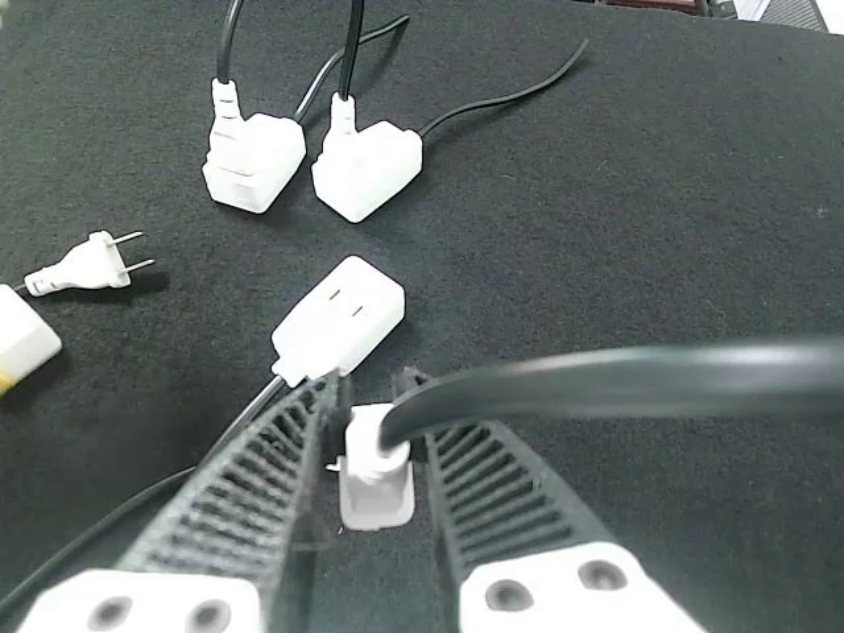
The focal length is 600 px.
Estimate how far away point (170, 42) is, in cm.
35.2
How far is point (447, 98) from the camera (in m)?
0.323
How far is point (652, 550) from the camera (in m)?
0.196
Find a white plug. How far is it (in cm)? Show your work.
Position in the image: (256, 154)
Endpoints: (210, 143), (304, 153)
Apparent span = sqrt((304 - 210)^2 + (153 - 143)^2) = 95 px
Physical span: about 4.6 cm
Depth = focal length * physical span / apparent span = 600 * 4.6 / 95 = 29.1 cm
